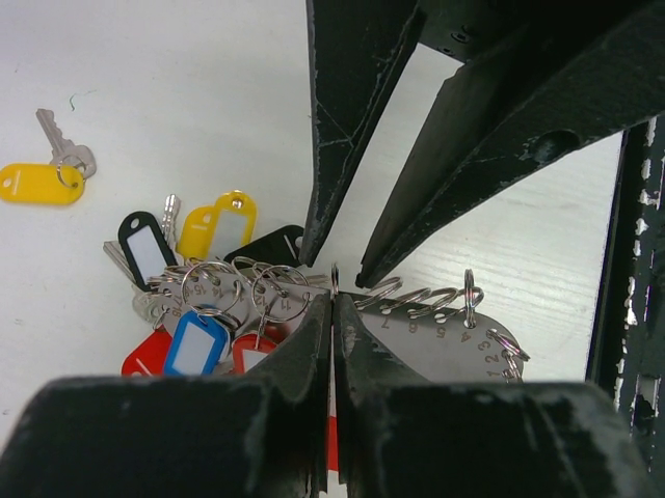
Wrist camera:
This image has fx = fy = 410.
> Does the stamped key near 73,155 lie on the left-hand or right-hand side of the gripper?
Left
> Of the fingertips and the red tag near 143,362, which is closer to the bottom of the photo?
The red tag near 143,362
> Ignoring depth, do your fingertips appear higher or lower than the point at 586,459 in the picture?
Higher
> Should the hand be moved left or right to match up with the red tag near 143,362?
Left
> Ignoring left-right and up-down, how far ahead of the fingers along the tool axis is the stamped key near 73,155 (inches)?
4.0 inches
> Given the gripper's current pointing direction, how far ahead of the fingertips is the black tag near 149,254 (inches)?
2.0 inches
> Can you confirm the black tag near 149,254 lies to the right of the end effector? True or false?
False
